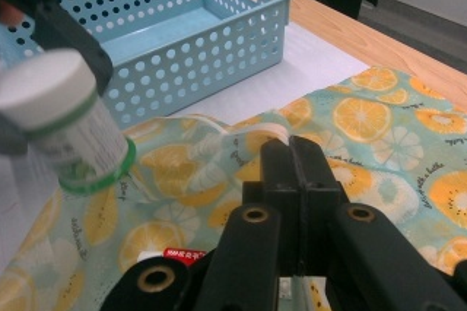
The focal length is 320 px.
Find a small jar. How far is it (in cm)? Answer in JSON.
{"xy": [44, 94], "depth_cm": 11.6}
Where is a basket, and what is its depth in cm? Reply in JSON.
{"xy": [190, 37], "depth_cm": 28.5}
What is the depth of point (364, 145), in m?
0.285
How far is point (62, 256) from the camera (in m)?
0.196
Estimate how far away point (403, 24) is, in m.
1.654
